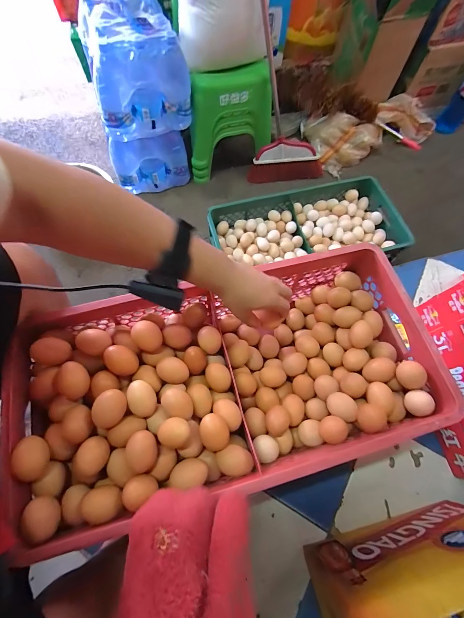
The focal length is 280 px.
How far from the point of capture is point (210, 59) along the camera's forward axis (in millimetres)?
956

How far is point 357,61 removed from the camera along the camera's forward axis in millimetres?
1067

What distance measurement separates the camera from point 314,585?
505mm

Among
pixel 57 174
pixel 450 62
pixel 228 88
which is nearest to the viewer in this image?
pixel 57 174

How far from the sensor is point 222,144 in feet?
3.754

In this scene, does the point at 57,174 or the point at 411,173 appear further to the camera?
the point at 411,173

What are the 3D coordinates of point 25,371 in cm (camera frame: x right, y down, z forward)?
(-31.2, 9.6, 41.6)

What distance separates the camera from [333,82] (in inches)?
44.94

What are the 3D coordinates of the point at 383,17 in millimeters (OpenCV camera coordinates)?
(498, -955, 952)

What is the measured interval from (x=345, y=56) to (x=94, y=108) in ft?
4.136

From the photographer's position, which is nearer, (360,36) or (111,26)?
(111,26)

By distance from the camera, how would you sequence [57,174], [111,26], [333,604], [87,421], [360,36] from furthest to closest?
[360,36] > [111,26] > [333,604] > [87,421] > [57,174]

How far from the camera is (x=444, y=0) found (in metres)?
0.961

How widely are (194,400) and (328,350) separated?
26.8 centimetres

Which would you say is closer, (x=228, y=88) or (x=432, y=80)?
(x=228, y=88)

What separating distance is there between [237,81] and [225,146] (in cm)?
26.0

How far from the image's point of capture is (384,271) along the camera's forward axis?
494 millimetres

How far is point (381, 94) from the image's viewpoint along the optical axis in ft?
3.920

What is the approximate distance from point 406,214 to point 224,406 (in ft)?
4.473

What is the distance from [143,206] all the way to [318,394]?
15.96 inches

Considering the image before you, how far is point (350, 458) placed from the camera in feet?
1.178

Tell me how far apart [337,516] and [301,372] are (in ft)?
1.315

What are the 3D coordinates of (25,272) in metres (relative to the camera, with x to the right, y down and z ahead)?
(-0.266, -0.045, 0.362)
